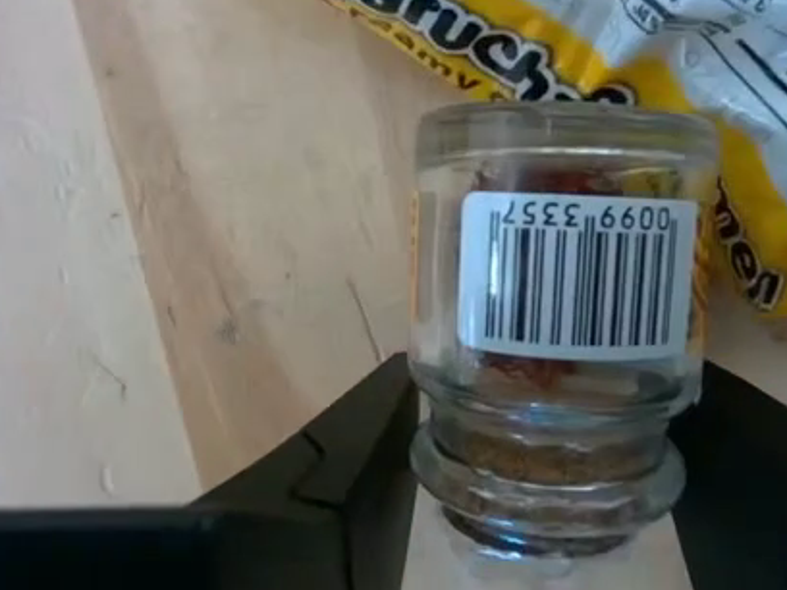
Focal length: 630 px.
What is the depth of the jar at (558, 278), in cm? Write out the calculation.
True size ≈ 5.4 cm
Opposite edges: (538, 555), (571, 103)
Apparent size = √((571 − 538)² + (555 − 103)²) = 453 px
Depth = focal length × true size / apparent size = 630 × 5.4 / 453 = 7.5 cm
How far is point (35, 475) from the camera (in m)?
0.11
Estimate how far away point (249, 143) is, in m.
0.11
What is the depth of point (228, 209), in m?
0.11
